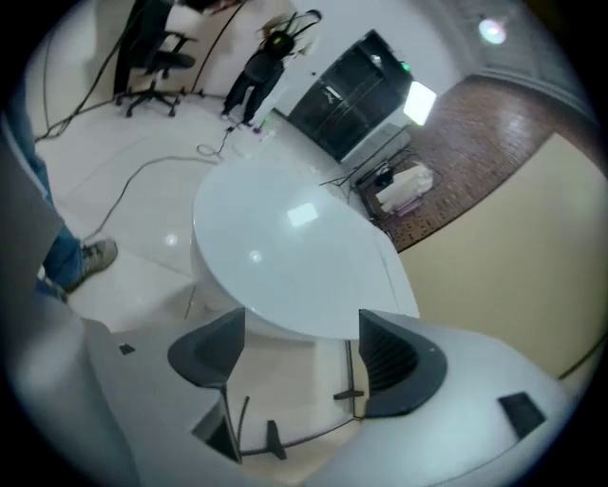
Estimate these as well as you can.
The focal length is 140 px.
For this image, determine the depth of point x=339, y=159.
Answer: 12.7 feet.
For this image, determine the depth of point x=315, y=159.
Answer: 8.1 feet.
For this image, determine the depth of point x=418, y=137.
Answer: 7.3 feet.
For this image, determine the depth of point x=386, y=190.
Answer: 7.3 feet.
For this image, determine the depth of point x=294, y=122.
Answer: 10.0 feet.
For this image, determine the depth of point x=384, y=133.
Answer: 9.0 feet.
